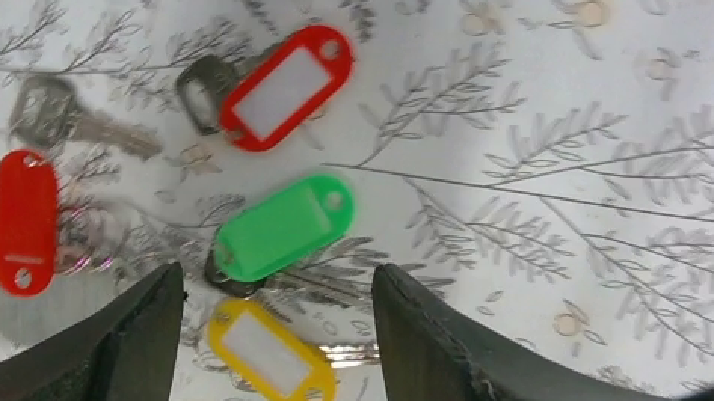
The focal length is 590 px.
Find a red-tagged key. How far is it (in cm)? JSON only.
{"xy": [311, 65], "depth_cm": 18.4}
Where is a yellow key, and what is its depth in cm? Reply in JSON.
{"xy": [287, 370], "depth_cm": 19.8}
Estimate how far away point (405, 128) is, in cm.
18.7
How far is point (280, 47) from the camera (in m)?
0.186
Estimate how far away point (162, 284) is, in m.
0.129
